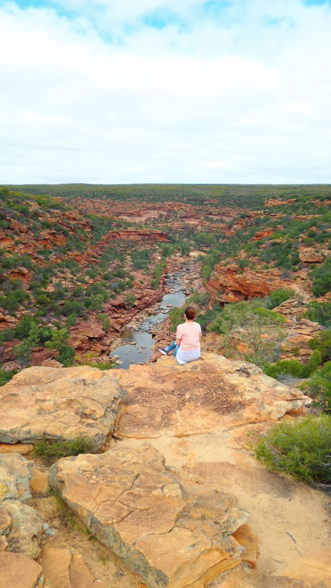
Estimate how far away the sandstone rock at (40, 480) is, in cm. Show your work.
Endpoints: (37, 467), (37, 494)
True size ≈ 30.5 cm
Apparent size = 494 - 467 = 27 px
Focal length ≈ 310 px
Distance = focal length · true size / apparent size = 310 · 30.5 / 27 = 350.2 cm
